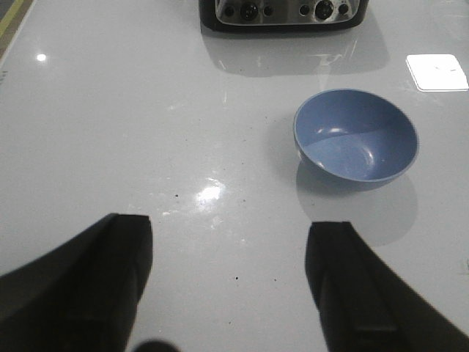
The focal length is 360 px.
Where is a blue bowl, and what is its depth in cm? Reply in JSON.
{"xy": [355, 139], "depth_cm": 45.6}
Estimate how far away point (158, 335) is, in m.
0.33
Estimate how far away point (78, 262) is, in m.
0.08
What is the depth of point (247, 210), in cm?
40.4
